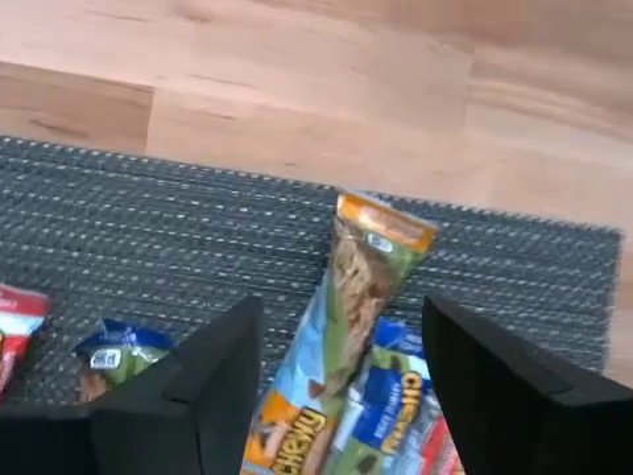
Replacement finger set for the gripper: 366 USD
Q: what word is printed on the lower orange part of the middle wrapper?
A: It says "CHEWY".
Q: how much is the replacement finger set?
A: 366 USD
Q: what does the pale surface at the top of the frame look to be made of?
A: It looks like wood, with visible grain and plank joins.
Q: How far off is the orange-tipped bar @ (x=364, y=283) from whoever took this picture? No need to be exact.
A: Around 0.18 metres
Q: What's the as-the-crow-flies distance from the spot at pixel (x=137, y=172) to the spot at pixel (x=277, y=321)? No need to be exact.
A: Around 0.09 metres
Q: Which one is closer up, the spot at pixel (x=40, y=37) or the spot at pixel (x=629, y=176)?
A: The spot at pixel (x=40, y=37)
Q: How much distance lies between the spot at pixel (x=177, y=255) and the orange-tipped bar @ (x=364, y=283), point to point? No need to be exact.
A: Around 0.08 metres
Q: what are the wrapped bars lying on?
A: a dark woven mat
